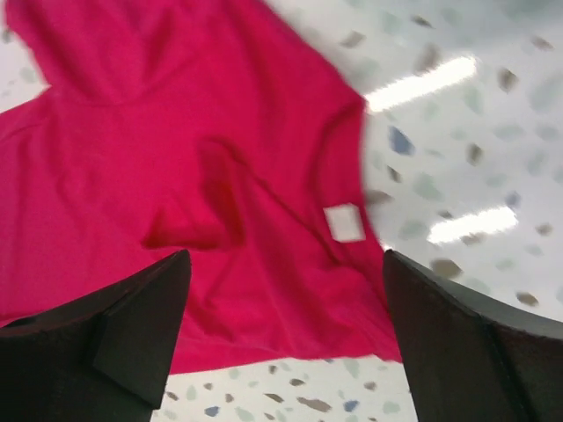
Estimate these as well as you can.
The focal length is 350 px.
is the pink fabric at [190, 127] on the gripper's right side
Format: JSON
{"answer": false}
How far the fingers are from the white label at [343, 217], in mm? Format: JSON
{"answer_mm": 113}
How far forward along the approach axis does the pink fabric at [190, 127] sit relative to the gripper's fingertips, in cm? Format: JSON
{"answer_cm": 15.4}
